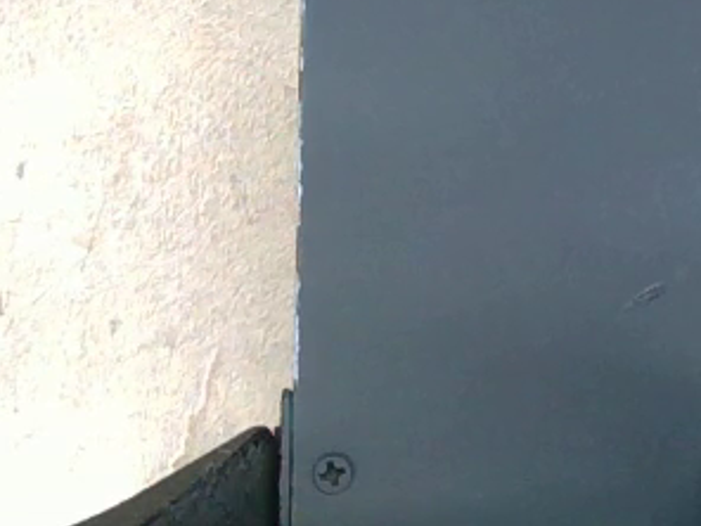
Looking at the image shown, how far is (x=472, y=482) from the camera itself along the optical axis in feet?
0.477

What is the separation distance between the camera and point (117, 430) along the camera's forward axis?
0.186 meters

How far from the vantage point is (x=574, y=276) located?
150mm

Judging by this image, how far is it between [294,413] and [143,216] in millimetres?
60

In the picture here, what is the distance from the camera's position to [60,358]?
0.617 ft

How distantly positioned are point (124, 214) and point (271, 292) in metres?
0.028

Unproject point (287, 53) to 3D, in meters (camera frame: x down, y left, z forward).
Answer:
(-0.039, 0.011, 0.198)

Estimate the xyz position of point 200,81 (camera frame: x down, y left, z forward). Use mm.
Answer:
(-33, 26, 197)

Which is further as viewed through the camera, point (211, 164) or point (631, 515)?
point (211, 164)

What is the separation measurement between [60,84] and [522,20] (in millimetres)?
85

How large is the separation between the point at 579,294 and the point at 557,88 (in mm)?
33

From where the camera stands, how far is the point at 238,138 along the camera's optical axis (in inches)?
7.68

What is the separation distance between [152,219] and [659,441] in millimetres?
98

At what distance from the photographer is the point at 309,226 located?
15.3cm

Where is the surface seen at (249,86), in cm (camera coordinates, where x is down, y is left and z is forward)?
(-3.2, 1.7, 19.7)

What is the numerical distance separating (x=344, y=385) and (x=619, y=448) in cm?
4.1

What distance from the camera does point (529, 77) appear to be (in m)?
0.156

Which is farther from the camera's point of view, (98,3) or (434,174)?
(98,3)

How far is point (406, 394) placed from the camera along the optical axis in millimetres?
148

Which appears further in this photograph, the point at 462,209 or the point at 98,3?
the point at 98,3

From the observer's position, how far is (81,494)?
18.4cm
